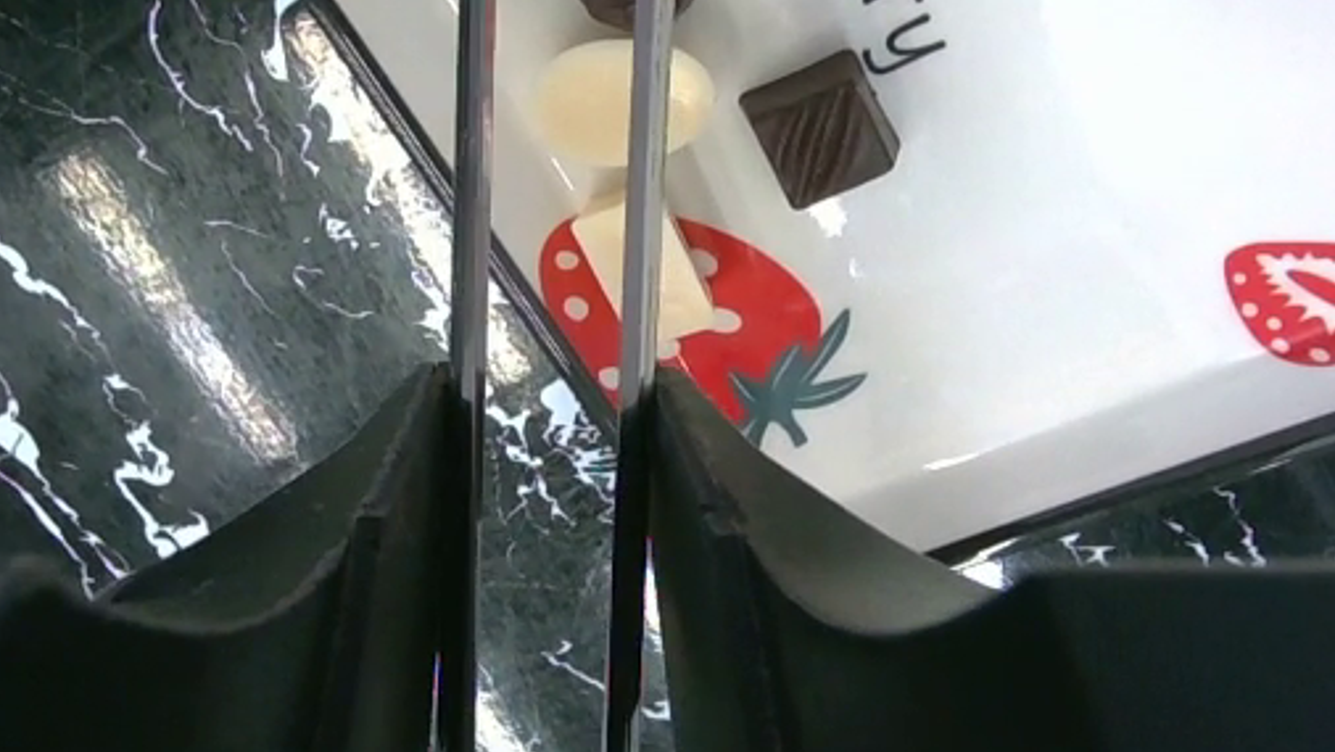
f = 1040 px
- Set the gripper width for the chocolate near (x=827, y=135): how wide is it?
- The breadth of the chocolate near (x=827, y=135) is about 2.5cm.
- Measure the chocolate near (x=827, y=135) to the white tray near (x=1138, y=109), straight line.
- The white tray near (x=1138, y=109) lies at a distance from the chocolate near (x=827, y=135) of about 6.7cm.
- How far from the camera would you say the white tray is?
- The range from the camera to the white tray is 21.7cm.
